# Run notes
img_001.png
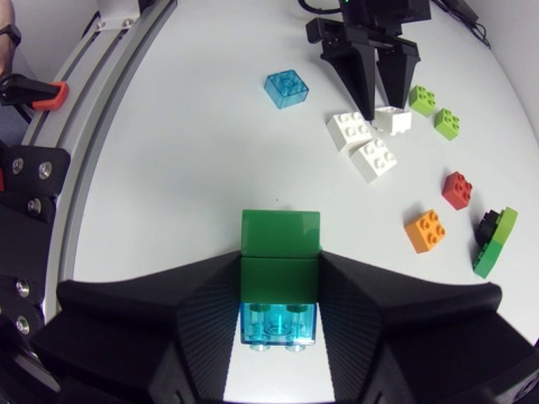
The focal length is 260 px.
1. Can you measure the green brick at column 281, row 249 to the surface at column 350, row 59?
roughly 220 mm
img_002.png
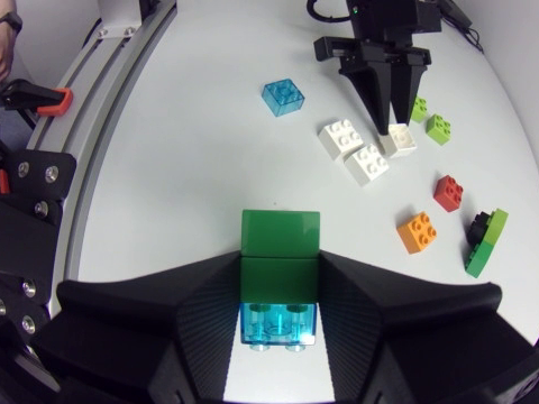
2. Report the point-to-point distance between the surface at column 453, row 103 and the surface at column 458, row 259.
roughly 286 mm
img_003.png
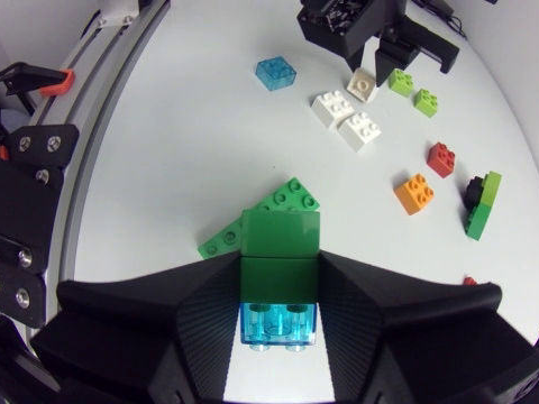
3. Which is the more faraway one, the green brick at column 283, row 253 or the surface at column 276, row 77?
the surface at column 276, row 77
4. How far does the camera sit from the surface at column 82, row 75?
roughly 177 mm
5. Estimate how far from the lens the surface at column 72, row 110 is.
roughly 165 mm
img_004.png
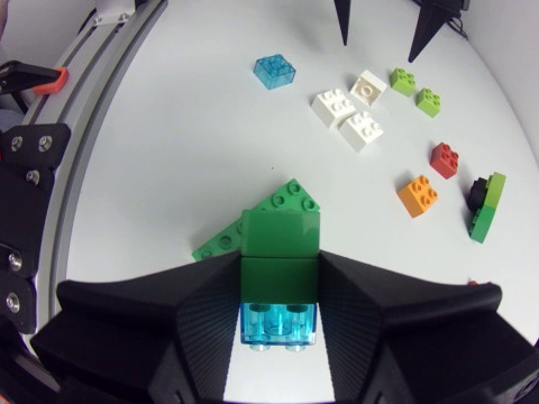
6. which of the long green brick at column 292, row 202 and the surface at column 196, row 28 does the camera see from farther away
the surface at column 196, row 28
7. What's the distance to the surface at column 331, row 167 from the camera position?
roughly 228 mm
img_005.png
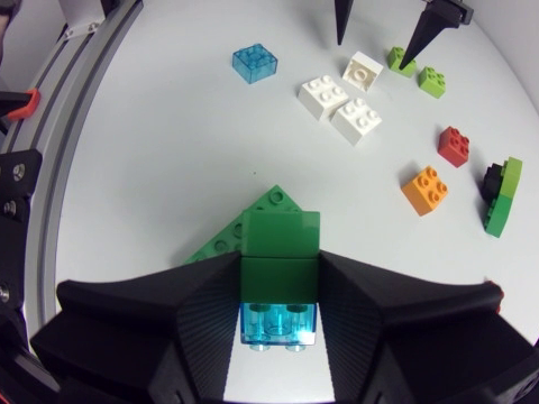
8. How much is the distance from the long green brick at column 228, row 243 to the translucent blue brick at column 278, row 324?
roughly 68 mm
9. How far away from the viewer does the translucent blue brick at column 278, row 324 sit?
roughly 96 mm
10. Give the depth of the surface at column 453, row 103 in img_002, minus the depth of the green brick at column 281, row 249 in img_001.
244 mm
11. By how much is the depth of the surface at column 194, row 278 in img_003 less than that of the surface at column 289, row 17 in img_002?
263 mm
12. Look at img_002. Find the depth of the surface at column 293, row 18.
roughly 326 mm
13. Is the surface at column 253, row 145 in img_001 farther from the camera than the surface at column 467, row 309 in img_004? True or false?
true
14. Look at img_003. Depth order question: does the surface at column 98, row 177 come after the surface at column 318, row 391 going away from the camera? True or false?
true
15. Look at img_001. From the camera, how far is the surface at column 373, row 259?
roughly 208 mm
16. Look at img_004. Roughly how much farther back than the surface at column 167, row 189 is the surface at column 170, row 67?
roughly 45 mm
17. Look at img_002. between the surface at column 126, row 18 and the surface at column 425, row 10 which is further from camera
the surface at column 126, row 18
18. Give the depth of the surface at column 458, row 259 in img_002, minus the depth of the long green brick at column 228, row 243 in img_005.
87 mm
